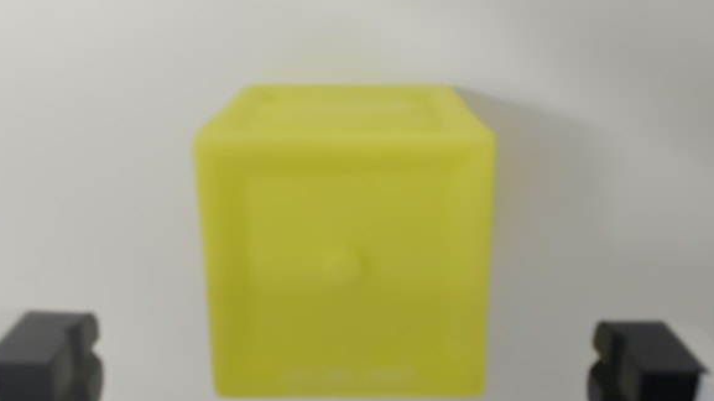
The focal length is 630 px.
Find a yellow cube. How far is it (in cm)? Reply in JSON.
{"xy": [345, 197], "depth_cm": 11.8}
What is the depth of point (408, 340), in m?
0.127
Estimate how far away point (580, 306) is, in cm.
17.8
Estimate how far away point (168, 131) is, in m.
0.164
